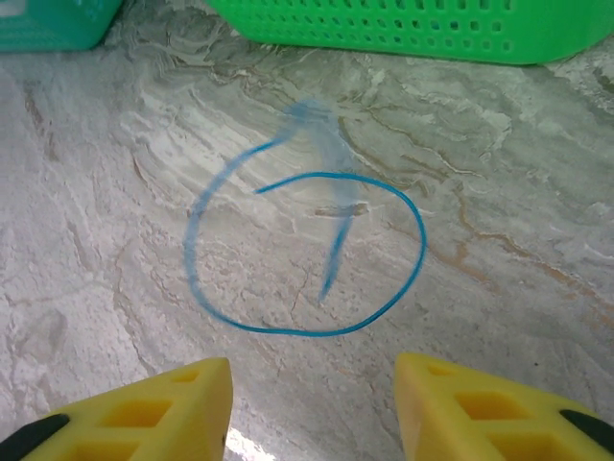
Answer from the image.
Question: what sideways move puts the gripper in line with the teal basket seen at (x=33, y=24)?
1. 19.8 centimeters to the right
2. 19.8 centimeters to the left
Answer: 2

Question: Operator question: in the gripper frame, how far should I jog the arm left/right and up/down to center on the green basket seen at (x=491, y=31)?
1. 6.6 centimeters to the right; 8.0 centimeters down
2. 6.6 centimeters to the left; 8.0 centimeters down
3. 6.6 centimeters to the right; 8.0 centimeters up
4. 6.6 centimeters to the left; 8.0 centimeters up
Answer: 3

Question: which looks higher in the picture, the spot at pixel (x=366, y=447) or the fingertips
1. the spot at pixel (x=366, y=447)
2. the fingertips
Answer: 2

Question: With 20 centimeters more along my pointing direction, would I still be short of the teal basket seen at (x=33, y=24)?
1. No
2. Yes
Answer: 2

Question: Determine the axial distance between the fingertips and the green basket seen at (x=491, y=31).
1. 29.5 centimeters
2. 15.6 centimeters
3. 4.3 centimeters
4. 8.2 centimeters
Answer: 4

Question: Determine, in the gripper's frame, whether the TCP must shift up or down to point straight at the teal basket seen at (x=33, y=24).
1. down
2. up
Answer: 2

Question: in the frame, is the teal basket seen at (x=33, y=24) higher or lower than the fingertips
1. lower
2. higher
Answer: 2

